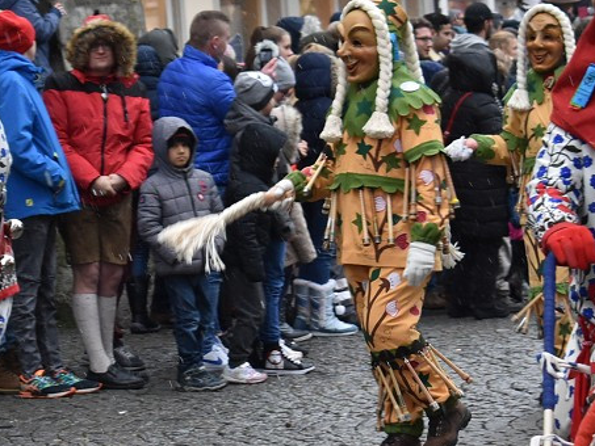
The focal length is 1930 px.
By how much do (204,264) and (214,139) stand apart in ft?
4.82

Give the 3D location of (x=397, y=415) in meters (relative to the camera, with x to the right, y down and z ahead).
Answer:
(0.44, 0.85, 8.51)

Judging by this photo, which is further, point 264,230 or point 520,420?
point 264,230

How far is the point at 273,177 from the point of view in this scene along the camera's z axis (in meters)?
12.3

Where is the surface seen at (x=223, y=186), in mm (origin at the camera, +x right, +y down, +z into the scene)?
(-477, -235, 12499)

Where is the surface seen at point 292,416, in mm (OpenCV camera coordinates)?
(-28, 1027, 10236)

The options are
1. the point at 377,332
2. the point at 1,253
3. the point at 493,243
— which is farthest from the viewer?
the point at 493,243

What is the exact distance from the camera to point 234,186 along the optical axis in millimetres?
12221

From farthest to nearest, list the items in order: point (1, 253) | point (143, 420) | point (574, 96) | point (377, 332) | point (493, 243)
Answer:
point (493, 243), point (143, 420), point (377, 332), point (1, 253), point (574, 96)

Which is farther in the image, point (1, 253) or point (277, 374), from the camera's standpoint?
point (277, 374)

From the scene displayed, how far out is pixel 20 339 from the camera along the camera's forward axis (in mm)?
11278

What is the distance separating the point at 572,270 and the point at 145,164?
598 centimetres

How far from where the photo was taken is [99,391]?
11.4m

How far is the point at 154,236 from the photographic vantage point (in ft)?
37.6

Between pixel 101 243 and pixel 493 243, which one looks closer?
pixel 101 243

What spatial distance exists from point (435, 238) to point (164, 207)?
3.46 meters

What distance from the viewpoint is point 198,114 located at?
12449 mm

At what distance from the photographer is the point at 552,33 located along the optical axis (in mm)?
10462

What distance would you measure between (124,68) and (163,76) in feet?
3.49

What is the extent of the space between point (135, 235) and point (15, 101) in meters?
1.70

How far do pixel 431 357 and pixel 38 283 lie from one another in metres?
3.45

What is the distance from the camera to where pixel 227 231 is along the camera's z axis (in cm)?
1176

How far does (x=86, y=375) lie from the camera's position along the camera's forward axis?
11.8m
